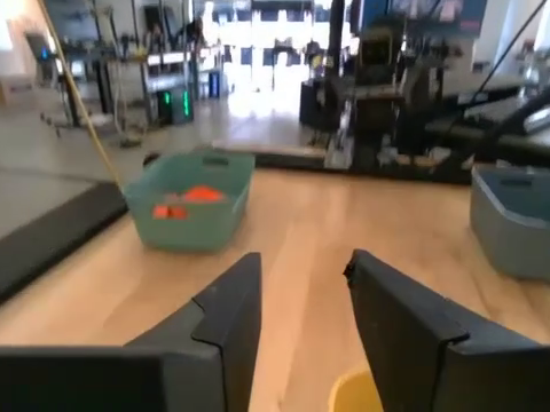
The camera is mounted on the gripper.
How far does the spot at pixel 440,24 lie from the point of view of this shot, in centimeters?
125.0 cm
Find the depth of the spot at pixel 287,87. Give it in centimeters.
525.1 cm
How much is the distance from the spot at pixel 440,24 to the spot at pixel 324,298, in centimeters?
121.8 cm
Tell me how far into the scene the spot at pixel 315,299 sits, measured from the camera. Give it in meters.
0.396 m
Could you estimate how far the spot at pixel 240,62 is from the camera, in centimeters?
514.5 cm
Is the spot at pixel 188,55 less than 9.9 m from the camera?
yep
